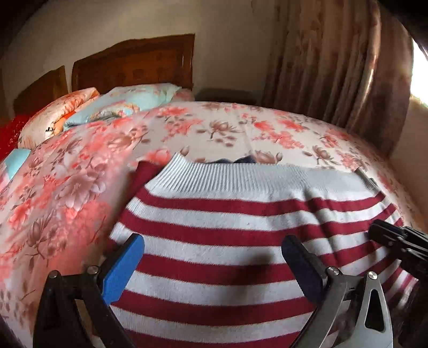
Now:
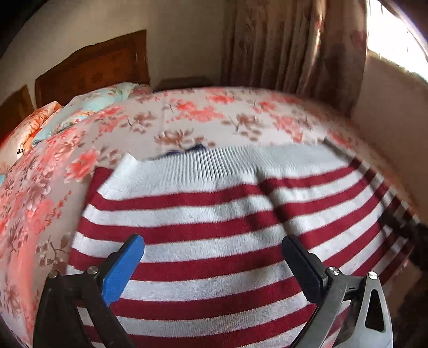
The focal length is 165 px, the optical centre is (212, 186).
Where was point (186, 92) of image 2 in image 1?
[254, 109]
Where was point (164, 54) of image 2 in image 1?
[210, 62]
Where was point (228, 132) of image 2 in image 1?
[312, 164]
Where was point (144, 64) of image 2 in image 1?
[189, 68]
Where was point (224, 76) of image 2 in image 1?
[267, 94]
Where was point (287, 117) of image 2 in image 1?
[348, 154]
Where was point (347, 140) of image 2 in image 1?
[390, 183]
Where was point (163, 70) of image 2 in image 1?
[207, 78]
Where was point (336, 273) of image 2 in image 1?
on the gripper
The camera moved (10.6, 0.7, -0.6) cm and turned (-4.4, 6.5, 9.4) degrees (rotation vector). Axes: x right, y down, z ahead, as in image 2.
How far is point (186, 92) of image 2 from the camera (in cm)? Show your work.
Same point in image 1: (254, 109)
Lens distortion: too large to triangulate
Depth by eye ≈ 41.0 cm
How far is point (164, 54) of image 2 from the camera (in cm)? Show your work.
Same point in image 1: (210, 62)
Lens distortion: too large to triangulate
Depth by eye ≈ 120.7 cm
